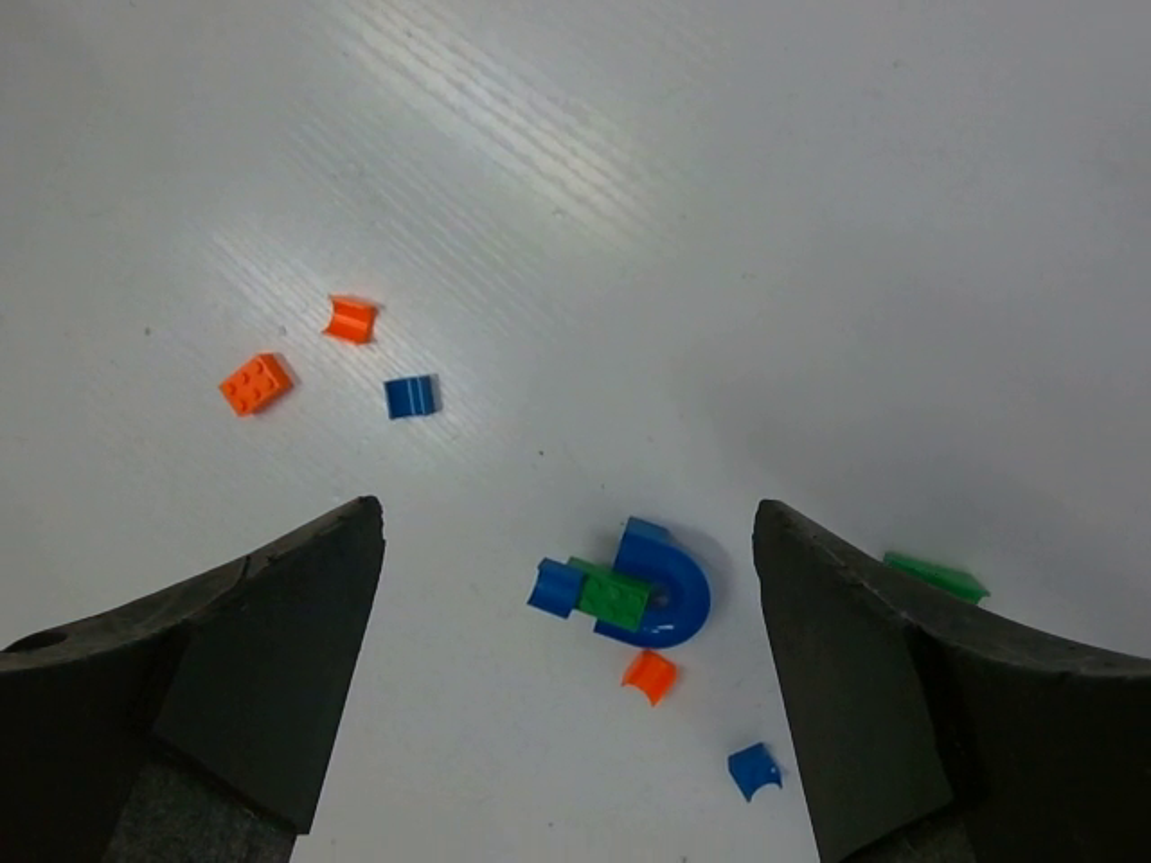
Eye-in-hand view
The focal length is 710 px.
- If someone at the camera is told to take the rightmost of the two, which do they pick, the green brick at (617, 597) or the orange curve?
(A) the orange curve (B) the green brick
- (B) the green brick
- If the green brick at (617, 597) got shoved away from the orange brick at (258, 383), would it move to the right from the camera's view?
(A) no (B) yes
- (B) yes
- If a level laser beam moves downward across the image from its top, which of the orange curve or the green brick at (617, 597) does it cross first?
(A) the green brick (B) the orange curve
- (B) the orange curve
- If the camera rolled a half turn around its lens axis, which side of the image would the orange curve be on, right or left?
(A) left (B) right
- (B) right
- With a dark bar growing down from the image's top, would the blue arch lego at (673, 587) stay uncovered longer than the orange curve?
(A) yes (B) no
- (A) yes
- If the gripper ignored the item closer to the image's bottom edge, which of the blue arch lego at (673, 587) or the orange brick at (258, 383) would it pick?
(A) the orange brick (B) the blue arch lego
- (A) the orange brick
